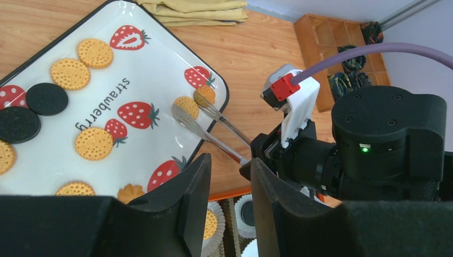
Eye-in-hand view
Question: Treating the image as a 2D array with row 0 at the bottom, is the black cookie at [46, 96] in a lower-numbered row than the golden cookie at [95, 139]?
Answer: no

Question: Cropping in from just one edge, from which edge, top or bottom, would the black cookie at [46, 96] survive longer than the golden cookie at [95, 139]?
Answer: bottom

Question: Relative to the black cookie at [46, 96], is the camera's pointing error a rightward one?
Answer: yes

